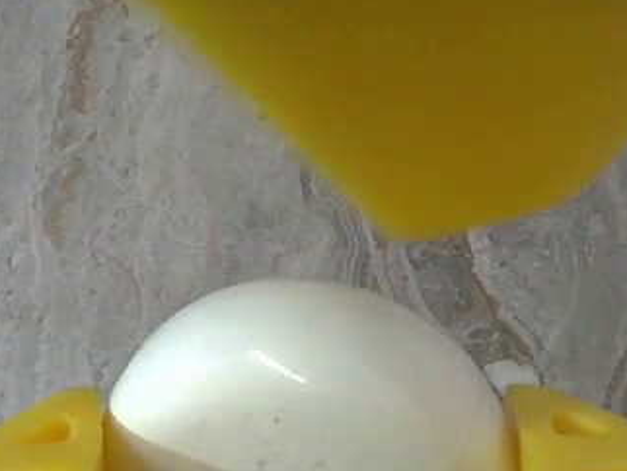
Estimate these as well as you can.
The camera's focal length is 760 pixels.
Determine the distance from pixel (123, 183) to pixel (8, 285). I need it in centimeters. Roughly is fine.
5
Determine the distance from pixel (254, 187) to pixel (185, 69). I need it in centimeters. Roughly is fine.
6
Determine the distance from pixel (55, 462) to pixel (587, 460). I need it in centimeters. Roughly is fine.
5
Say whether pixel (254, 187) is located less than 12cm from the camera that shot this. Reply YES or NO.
NO
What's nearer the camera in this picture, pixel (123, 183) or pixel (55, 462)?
pixel (55, 462)
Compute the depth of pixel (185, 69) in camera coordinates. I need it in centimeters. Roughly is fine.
30
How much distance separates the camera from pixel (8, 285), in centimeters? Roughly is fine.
25
